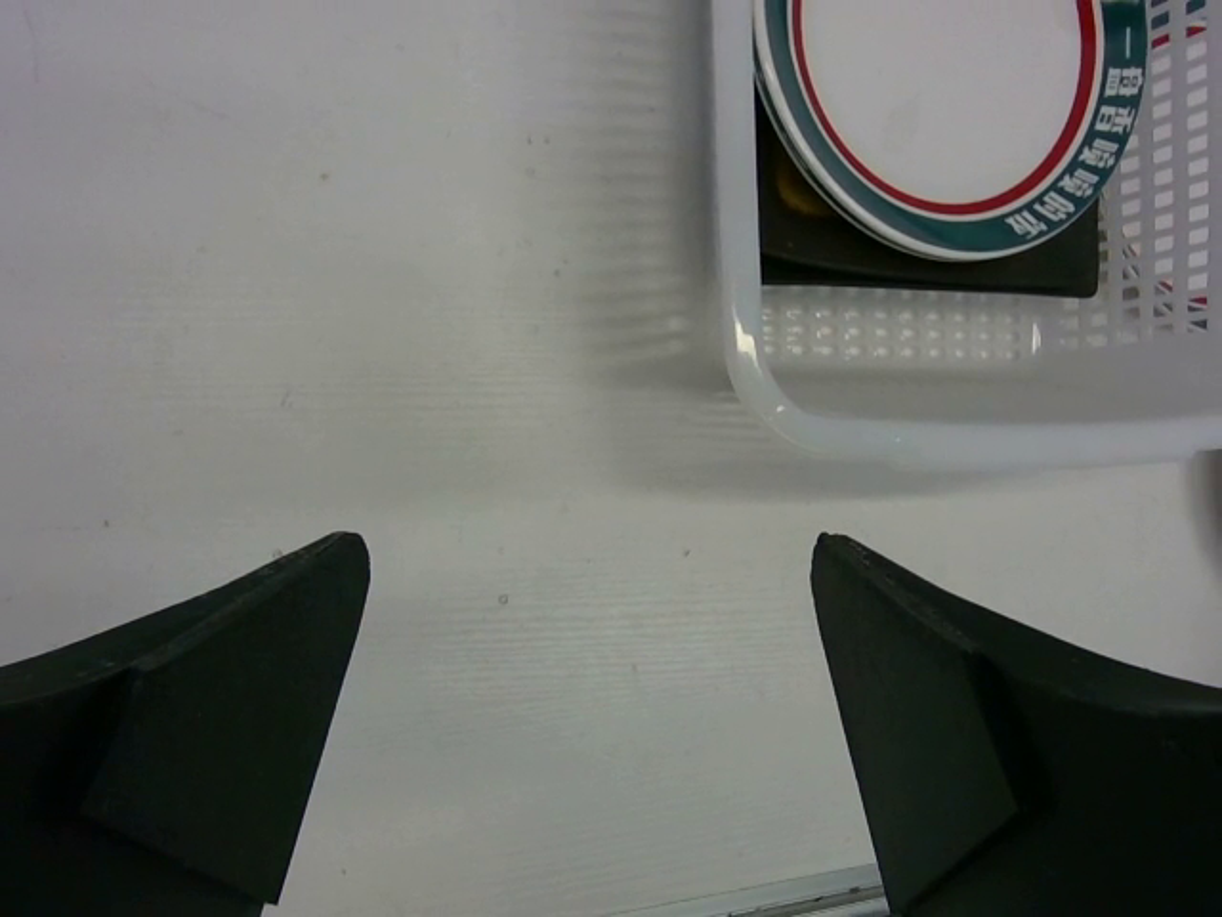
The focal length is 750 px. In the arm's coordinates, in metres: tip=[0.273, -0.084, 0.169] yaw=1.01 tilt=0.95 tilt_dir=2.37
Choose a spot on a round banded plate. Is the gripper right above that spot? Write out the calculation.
Round banded plate: at (946, 106)
Going straight down, the gripper lands at: (487, 523)
Gap right in the image ≈ 0.191 m
Gap up in the image ≈ 0.181 m
Image right, in the arm's axes = (cos(yaw), sin(yaw)) = (cos(1.01), sin(1.01)) = (0.532, 0.847)
Image up, in the arm's axes = (-sin(yaw), cos(yaw)) = (-0.847, 0.532)
Move = gap right × image right + gap up × image up = 0.191 × (0.532, 0.847) + 0.181 × (-0.847, 0.532) = (-0.052, 0.258) m
Target = tip + move = (0.273, -0.084) + (-0.052, 0.258) = (0.221, 0.174) m
Distance to move = √((-0.052)² + 0.258²) = 0.263 m
Lined up (within 0.02 m)? 0.263 ≥ 0.02, so no
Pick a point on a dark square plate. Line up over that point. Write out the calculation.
Dark square plate: at (917, 268)
Going straight down, the gripper lands at: (487, 523)
Gap right in the image ≈ 0.181 m
Gap up in the image ≈ 0.111 m
Image right, in the arm's axes = (cos(yaw), sin(yaw)) = (cos(1.01), sin(1.01)) = (0.532, 0.847)
Image up, in the arm's axes = (-sin(yaw), cos(yaw)) = (-0.847, 0.532)
Move = gap right × image right + gap up × image up = 0.181 × (0.532, 0.847) + 0.111 × (-0.847, 0.532) = (0.002, 0.212) m
Target = tip + move = (0.273, -0.084) + (0.002, 0.212) = (0.275, 0.128) m
Distance to move = √(0.002² + 0.212²) = 0.212 m
Lined up before moving (within 0.02 m)? 0.212 ≥ 0.02, so no
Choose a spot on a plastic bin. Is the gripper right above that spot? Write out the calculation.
Plastic bin: at (898, 436)
Going straight down, the gripper lands at: (487, 523)
Gap right in the image ≈ 0.125 m
Gap up in the image ≈ 0.032 m
Image right, in the arm's axes = (cos(yaw), sin(yaw)) = (cos(1.01), sin(1.01)) = (0.532, 0.847)
Image up, in the arm's axes = (-sin(yaw), cos(yaw)) = (-0.847, 0.532)
Move = gap right × image right + gap up × image up = 0.125 × (0.532, 0.847) + 0.032 × (-0.847, 0.532) = (0.039, 0.123) m
Target = tip + move = (0.273, -0.084) + (0.039, 0.123) = (0.312, 0.039) m
Distance to move = √(0.039² + 0.123²) = 0.129 m
Lined up (within 0.02 m)? 0.129 ≥ 0.02, so no
